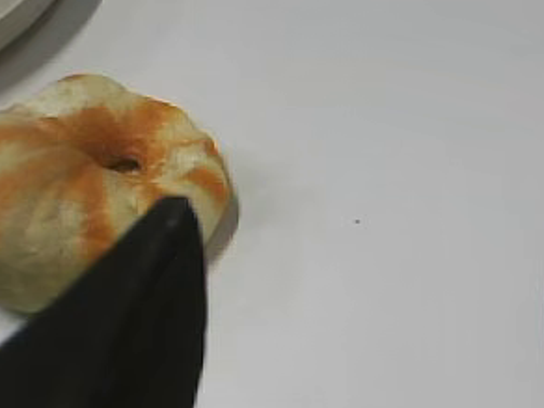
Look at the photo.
Estimate the distance from the camera to the spot at pixel (x=254, y=252). 39.2 cm
Estimate the distance from the camera to the spot at pixel (x=174, y=116). 38.9 cm
Estimate the distance from the camera to the spot at pixel (x=53, y=155). 36.8 cm
Estimate the distance from the camera to the spot at pixel (x=543, y=125). 38.9 cm
Estimate the distance from the camera to the spot at pixel (x=408, y=403). 34.7 cm
Estimate the distance from the camera to the spot at pixel (x=282, y=60). 43.9 cm
is the spot at pixel (x=459, y=4) closer than 69 cm to the camera yes
